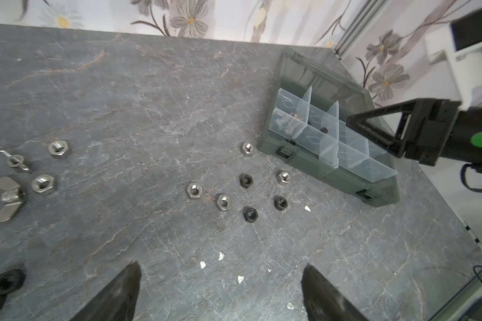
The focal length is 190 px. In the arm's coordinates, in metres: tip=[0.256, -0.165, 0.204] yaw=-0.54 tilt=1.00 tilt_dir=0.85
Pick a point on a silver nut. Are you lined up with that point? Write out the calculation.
Silver nut: pixel (44, 183)
Going straight down, the gripper lands at: (180, 277)
Error right in the image ≈ -0.198 m
Error up in the image ≈ 0.109 m
Image right, in the arm's axes = (cos(yaw), sin(yaw)) = (cos(-0.54), sin(-0.54)) = (0.858, -0.514)
Image up, in the arm's axes = (-sin(yaw), cos(yaw)) = (0.514, 0.858)
Move = error right × image right + error up × image up = -0.198 × (0.858, -0.514) + 0.109 × (0.514, 0.858) = (-0.114, 0.195) m
New position = tip + move = (0.256, -0.165) + (-0.114, 0.195) = (0.142, 0.030) m
Length of the move = √((-0.114)² + 0.195²) = 0.226 m
Lined up (within 0.02 m)? 0.226 ≥ 0.02, so no
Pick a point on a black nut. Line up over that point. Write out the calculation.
Black nut: pixel (8, 282)
Going straight down, the gripper lands at: (180, 277)
Error right in the image ≈ -0.190 m
Error up in the image ≈ -0.003 m
Image right, in the arm's axes = (cos(yaw), sin(yaw)) = (cos(-0.54), sin(-0.54)) = (0.858, -0.514)
Image up, in the arm's axes = (-sin(yaw), cos(yaw)) = (0.514, 0.858)
Move = error right × image right + error up × image up = -0.190 × (0.858, -0.514) + (-0.003) × (0.514, 0.858) = (-0.165, 0.095) m
New position = tip + move = (0.256, -0.165) + (-0.165, 0.095) = (0.091, -0.070) m
Length of the move = √((-0.165)² + 0.095²) = 0.190 m
Already lined up (within 0.02 m)? 0.190 ≥ 0.02, so no
